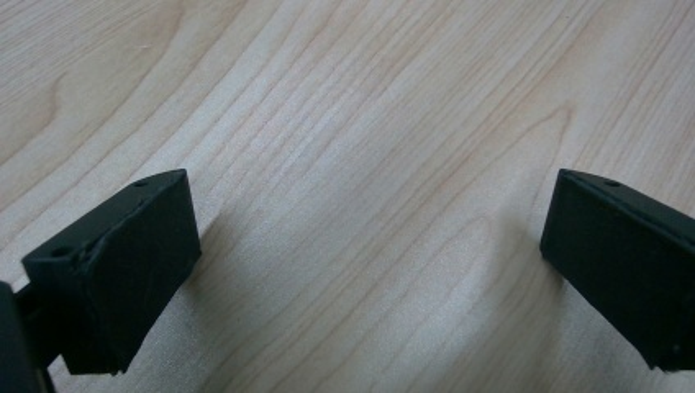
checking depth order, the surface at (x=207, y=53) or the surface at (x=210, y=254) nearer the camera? surface at (x=210, y=254)
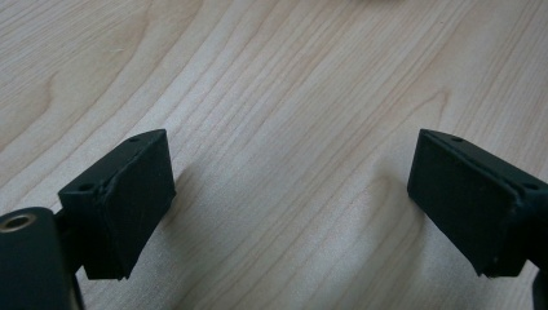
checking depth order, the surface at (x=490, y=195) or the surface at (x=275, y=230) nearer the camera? surface at (x=490, y=195)
